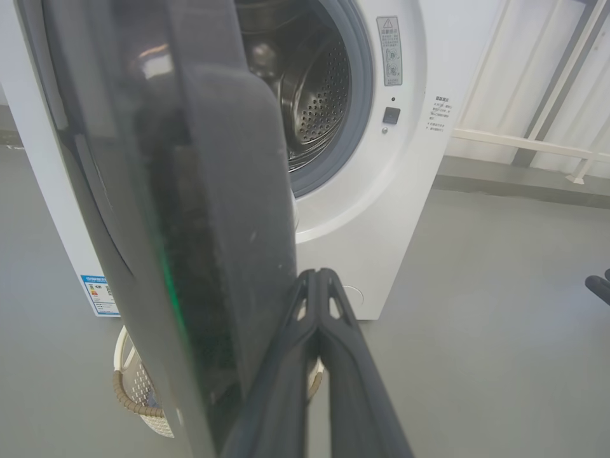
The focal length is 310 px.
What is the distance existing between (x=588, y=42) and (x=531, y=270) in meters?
0.969

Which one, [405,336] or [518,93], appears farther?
[518,93]

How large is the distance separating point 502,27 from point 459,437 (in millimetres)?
1323

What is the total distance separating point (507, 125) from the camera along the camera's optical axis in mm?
1335

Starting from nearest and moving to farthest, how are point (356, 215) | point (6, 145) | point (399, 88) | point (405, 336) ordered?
1. point (399, 88)
2. point (356, 215)
3. point (405, 336)
4. point (6, 145)

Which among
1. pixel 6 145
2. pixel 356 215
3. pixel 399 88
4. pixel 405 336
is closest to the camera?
pixel 399 88

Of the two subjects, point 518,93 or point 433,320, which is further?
point 518,93

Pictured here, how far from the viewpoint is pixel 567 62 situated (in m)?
1.152

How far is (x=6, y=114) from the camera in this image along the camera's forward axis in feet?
3.620

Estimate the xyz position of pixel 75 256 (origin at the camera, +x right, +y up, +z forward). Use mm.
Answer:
(-381, -45, 542)

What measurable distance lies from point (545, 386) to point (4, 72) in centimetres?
102.4

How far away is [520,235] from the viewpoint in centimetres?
108.3

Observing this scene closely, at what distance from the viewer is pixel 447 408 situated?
1.877 ft

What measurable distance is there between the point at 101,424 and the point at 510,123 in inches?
65.63

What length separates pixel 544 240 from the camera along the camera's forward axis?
107.4 centimetres

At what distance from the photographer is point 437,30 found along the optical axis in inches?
14.13

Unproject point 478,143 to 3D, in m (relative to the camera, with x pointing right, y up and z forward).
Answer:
(0.803, 0.396, 1.405)

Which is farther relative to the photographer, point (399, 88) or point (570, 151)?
point (570, 151)

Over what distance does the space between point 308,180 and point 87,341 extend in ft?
1.686

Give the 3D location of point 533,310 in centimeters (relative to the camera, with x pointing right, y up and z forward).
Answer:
(59.9, -21.6, 79.3)

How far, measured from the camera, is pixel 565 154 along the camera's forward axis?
134.7 cm

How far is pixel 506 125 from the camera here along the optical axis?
1.334 m

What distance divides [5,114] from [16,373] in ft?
3.331
